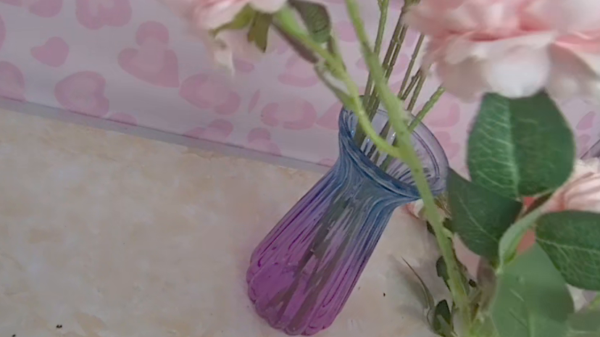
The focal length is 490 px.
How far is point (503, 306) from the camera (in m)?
0.187
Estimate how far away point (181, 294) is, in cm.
46.5
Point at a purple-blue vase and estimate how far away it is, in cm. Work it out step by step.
Pixel: (309, 256)
Opposite edges: (292, 207), (370, 256)
Apparent size = √((370 - 292)² + (256 - 207)²) = 92 px
Physical size ≈ 8.1 cm
Distance from the camera = focal length × physical size / apparent size = 490 × 8.1 / 92 = 43.1 cm
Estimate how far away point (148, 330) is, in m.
0.429
